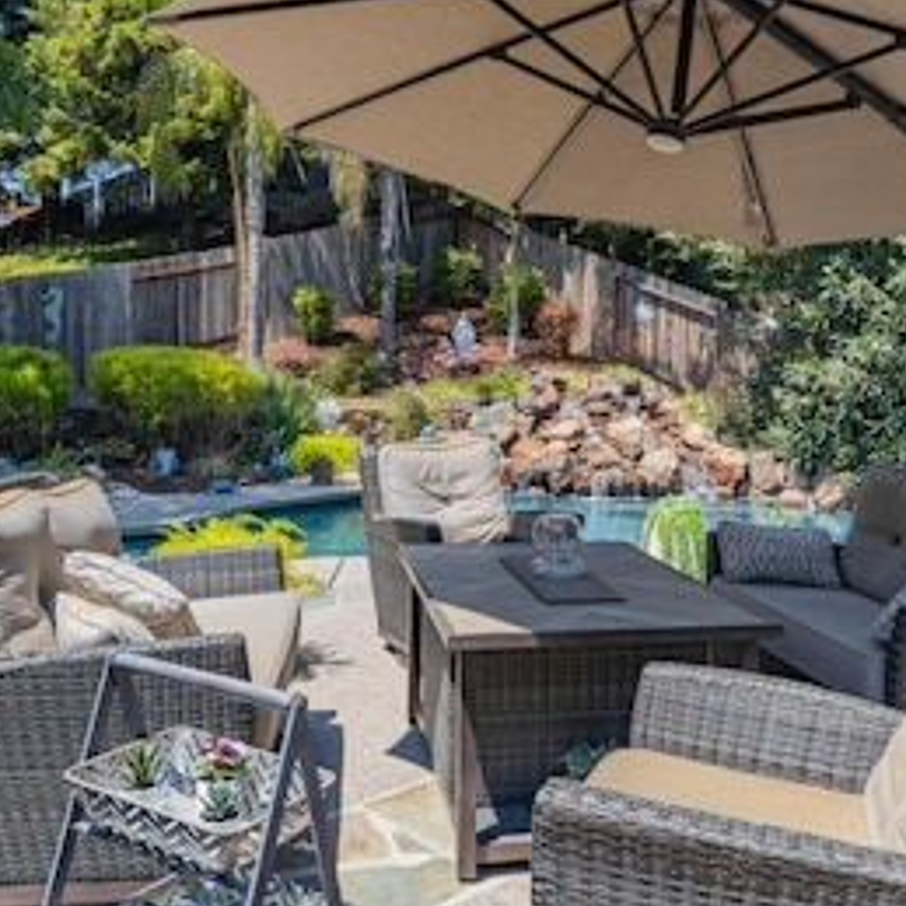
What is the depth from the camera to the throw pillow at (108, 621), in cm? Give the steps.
Edge pixels: (56, 640), (154, 635)
Physical size across the view ≈ 25.3 cm
Size in the image = sqrt((154 - 56)^2 + (640 - 635)^2) = 98 px
Focal length ≈ 1040 px
Depth = focal length * physical size / size in the image = 1040 * 25.3 / 98 = 268.5 cm
